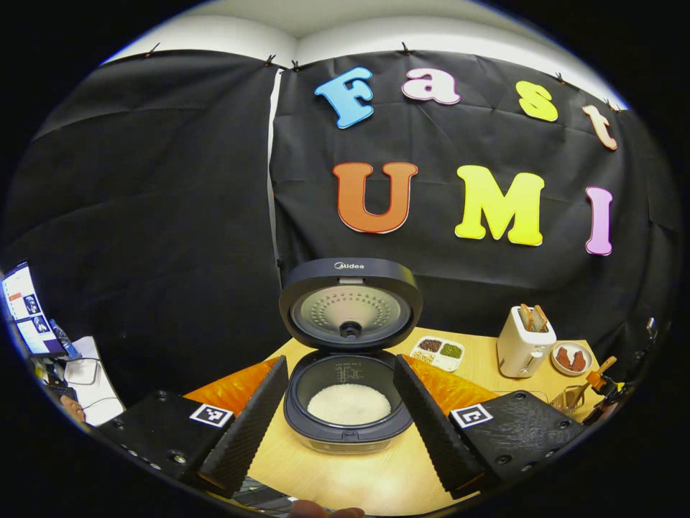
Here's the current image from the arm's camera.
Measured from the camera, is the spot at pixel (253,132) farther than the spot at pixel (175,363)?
yes
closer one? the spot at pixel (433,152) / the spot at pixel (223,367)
the spot at pixel (433,152)
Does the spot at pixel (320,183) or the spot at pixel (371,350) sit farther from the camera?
the spot at pixel (320,183)
